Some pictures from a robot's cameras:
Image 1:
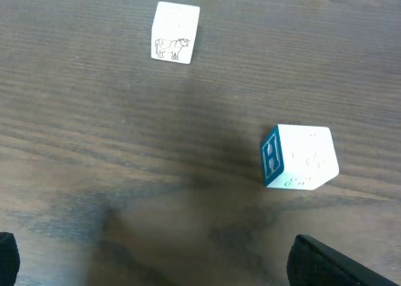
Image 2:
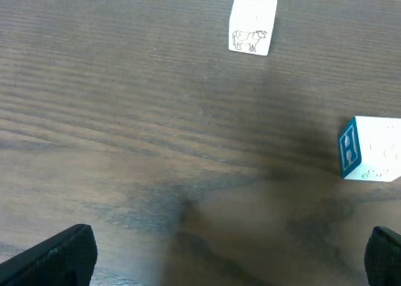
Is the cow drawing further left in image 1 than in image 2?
Yes.

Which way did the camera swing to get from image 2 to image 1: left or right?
Right.

